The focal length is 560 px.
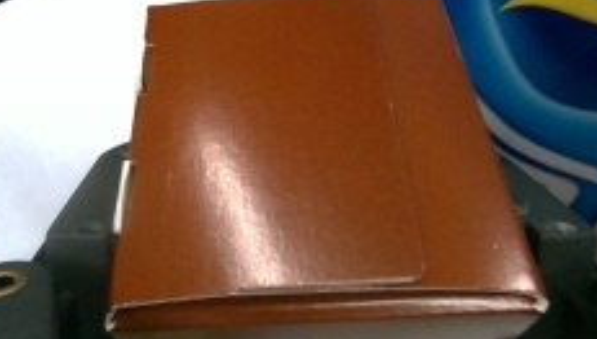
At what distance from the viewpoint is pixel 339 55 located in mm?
93

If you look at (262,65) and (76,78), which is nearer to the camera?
(262,65)

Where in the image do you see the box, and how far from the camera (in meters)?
(314, 166), 0.080 meters

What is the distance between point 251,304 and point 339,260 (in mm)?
12

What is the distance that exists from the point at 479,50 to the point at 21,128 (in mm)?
321

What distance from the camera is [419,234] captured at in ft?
0.243

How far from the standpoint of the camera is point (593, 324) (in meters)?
0.076

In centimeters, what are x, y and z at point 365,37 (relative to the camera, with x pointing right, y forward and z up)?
(1.1, 9.5, 2.2)

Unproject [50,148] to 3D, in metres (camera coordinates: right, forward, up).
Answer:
(-0.160, 0.353, 0.013)

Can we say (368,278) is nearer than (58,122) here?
Yes

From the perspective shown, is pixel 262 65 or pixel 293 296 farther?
pixel 262 65

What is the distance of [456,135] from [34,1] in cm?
44.9

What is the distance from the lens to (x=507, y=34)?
0.130 m

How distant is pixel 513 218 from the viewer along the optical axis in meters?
0.076

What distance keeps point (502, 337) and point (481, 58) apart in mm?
80

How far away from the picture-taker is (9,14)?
433 millimetres

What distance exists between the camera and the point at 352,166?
0.080 meters

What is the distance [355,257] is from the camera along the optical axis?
7.2 cm
